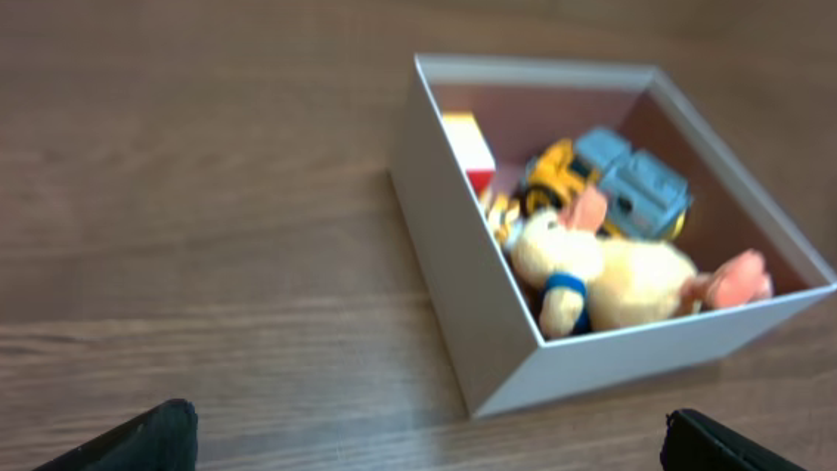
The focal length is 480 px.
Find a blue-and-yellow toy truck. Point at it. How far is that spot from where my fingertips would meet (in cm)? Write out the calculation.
Where the fingertips would meet: at (427, 426), depth: about 9.5 cm
Blue-and-yellow toy truck: at (642, 186), depth: about 30.0 cm
Ahead = object depth - fingertip depth = 30.0 - 9.5 = 20.5 cm
Right of the fingertips: about 13.3 cm
Down from the fingertips: about -7.7 cm
Distance = sqrt(ahead^2 + right^2 + down^2) = sqrt(20.5^2 + 13.3^2 + (-7.7)^2) = 25.6 cm
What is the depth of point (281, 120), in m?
0.360
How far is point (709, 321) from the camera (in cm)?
22.5
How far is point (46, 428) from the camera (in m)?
0.210
